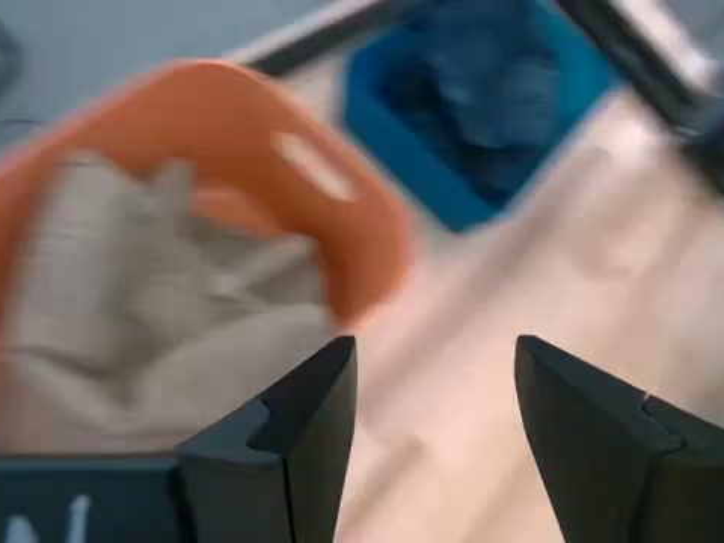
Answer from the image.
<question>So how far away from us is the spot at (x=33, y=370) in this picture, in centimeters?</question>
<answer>roughly 25.5 centimeters</answer>
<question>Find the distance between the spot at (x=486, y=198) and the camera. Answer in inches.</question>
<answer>roughly 17.6 inches</answer>
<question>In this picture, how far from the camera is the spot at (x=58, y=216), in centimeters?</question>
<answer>roughly 25.9 centimeters</answer>
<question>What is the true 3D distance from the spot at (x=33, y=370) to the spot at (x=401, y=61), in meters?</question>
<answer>roughly 0.355 meters</answer>
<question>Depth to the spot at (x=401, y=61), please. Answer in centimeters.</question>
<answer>roughly 43.0 centimeters</answer>
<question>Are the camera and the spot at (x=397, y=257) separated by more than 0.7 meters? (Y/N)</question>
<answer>N</answer>
